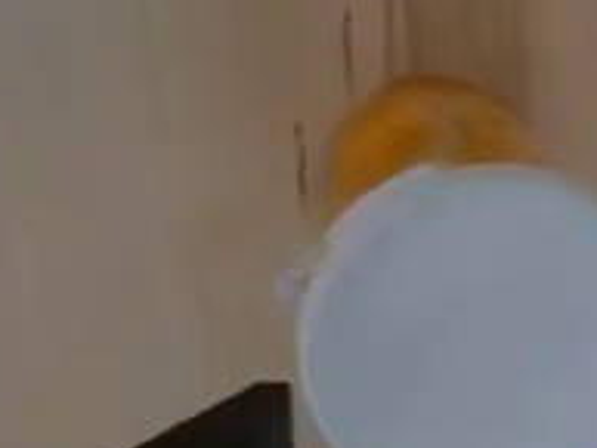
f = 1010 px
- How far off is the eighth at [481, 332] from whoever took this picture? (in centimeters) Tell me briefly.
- The eighth at [481, 332] is at a depth of 11.3 centimeters.
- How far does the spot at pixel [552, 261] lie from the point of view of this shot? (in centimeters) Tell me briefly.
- The camera is separated from the spot at pixel [552, 261] by 11.0 centimeters.
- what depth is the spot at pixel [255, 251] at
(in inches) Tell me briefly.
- The distance between the lens and the spot at pixel [255, 251] is 7.1 inches.
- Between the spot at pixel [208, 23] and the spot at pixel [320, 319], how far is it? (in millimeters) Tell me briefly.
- The distance from the spot at pixel [320, 319] to the spot at pixel [208, 23] is 71 millimeters.
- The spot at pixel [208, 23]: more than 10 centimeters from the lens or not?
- yes
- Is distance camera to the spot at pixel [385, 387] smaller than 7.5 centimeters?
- no
